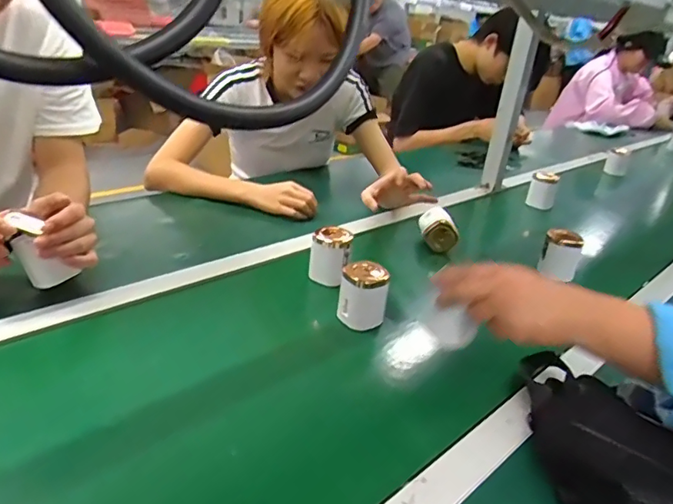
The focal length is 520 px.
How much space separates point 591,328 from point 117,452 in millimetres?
540

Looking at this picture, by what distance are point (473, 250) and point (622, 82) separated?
177.9 centimetres

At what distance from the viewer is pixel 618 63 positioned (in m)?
2.34

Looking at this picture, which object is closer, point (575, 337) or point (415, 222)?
point (575, 337)

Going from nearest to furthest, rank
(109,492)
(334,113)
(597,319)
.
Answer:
(597,319) < (109,492) < (334,113)

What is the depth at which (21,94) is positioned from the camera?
82.3cm

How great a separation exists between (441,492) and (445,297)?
18.3 cm

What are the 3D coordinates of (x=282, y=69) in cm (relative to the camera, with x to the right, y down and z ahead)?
(-10.4, -35.4, 101.6)

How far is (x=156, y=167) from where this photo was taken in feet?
3.37

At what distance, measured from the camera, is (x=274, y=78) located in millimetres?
1054

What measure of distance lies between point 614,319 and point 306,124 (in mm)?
816

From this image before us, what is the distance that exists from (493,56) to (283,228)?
3.241 ft

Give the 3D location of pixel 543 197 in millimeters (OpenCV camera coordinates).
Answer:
(448, -119, 1137)

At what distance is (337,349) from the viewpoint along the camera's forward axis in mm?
678

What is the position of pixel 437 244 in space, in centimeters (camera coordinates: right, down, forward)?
(17.6, -1.3, 91.8)

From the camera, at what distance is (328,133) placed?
1.17m

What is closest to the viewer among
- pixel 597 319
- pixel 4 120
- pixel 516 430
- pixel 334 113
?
pixel 597 319

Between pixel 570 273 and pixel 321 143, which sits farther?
pixel 321 143

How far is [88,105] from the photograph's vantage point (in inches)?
35.36

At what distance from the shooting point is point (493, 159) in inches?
47.11

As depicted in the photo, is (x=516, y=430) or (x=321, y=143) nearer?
(x=516, y=430)

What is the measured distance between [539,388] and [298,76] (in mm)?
711

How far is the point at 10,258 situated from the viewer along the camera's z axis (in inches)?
25.01
